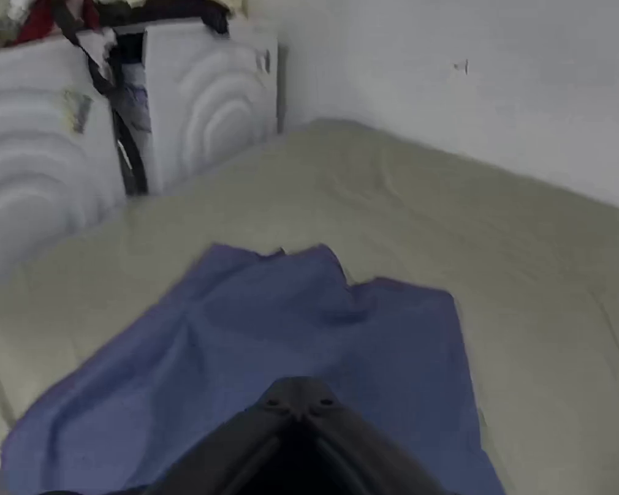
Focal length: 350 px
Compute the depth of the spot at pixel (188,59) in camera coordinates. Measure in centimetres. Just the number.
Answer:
72.6
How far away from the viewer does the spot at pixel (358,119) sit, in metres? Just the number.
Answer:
1.164
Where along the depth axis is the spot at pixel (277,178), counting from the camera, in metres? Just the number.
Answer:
0.709
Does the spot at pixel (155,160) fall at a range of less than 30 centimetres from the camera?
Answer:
no
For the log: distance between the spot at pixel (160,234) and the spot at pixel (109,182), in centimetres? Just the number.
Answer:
25.2
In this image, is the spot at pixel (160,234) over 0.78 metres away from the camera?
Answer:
no
